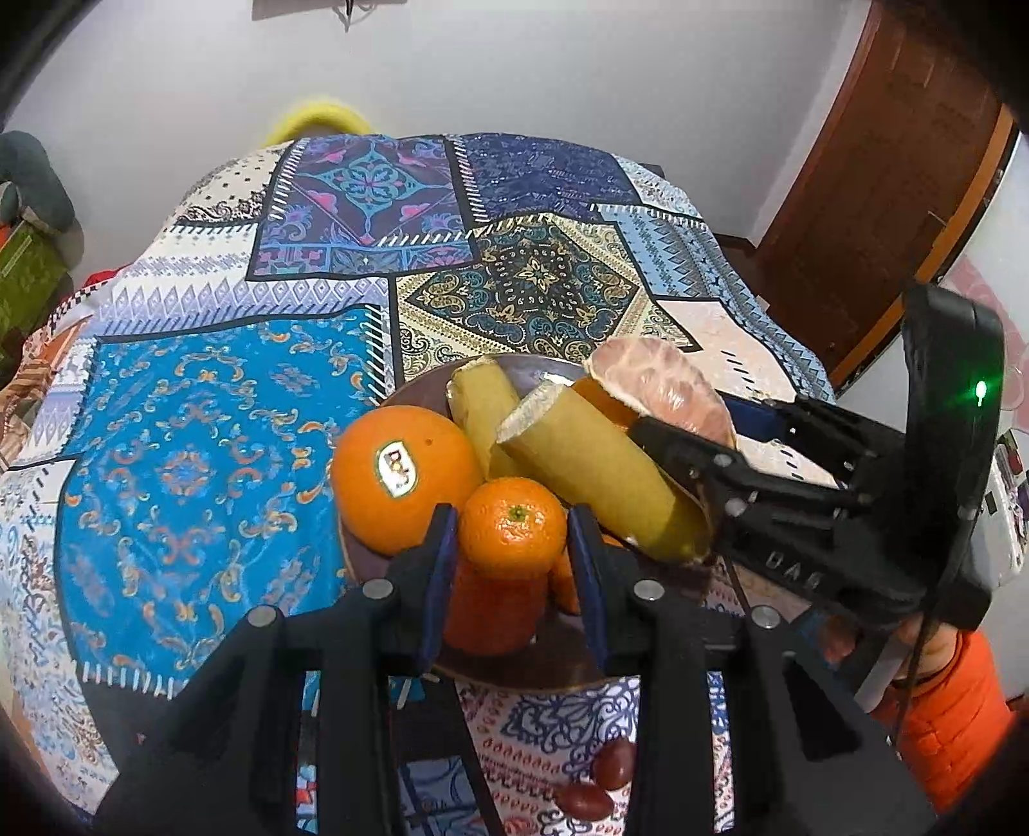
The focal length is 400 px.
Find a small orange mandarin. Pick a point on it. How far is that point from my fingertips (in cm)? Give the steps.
Where the fingertips would meet: pixel (515, 518), depth ≈ 13.1 cm
Small orange mandarin: pixel (512, 529), depth ≈ 10.8 cm
Forward = object depth - fingertip depth = 10.8 - 13.1 = -2.3 cm
Right of the fingertips ≈ -0.1 cm
Down from the fingertips ≈ -0.3 cm
Straight-line distance = √(forward² + right² + down²) = √((-2.3)² + (-0.1)² + (-0.3)²) = 2.3 cm
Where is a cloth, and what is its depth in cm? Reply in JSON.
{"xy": [316, 274], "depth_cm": 27.4}
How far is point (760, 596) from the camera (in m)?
0.190
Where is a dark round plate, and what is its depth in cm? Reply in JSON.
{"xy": [555, 663], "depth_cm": 14.1}
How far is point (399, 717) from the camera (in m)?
0.128
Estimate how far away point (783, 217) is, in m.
1.499
